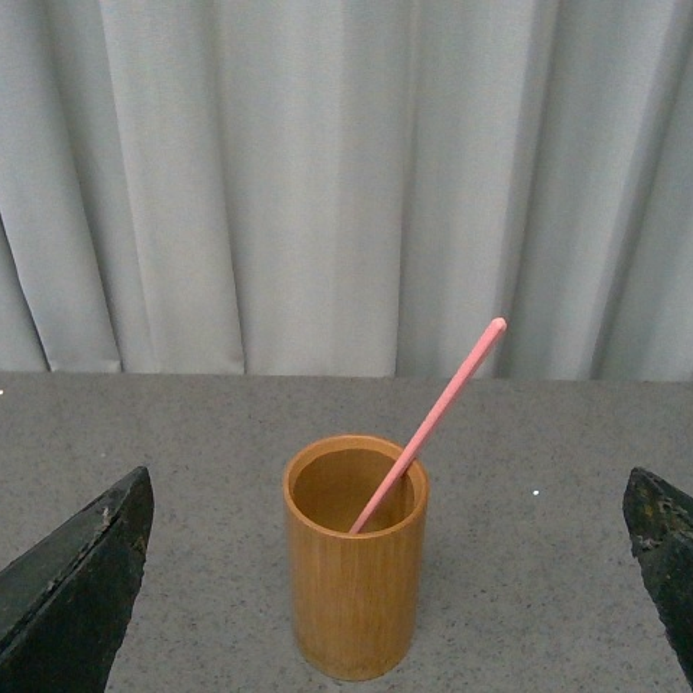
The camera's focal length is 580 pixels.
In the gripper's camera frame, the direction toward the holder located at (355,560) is down.
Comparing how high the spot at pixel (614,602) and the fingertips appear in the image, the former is lower.
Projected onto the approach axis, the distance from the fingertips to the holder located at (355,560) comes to 5.0 in.
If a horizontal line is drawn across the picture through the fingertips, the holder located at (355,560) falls below it.
